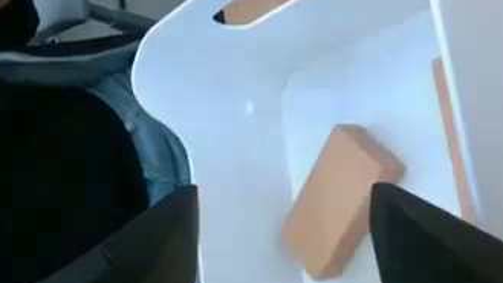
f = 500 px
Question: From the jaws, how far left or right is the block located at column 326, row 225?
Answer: Measured left/right from the fingertips, the block located at column 326, row 225 sits 2.8 cm right.

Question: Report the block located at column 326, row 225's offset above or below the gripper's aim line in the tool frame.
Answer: The up/down offset of the block located at column 326, row 225 from the tool axis, in the gripper's frame, is 5.8 cm down.

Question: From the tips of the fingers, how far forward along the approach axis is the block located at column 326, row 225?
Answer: Only counting the approach direction, the block located at column 326, row 225 is forward of the fingertip plane by 8.1 cm.

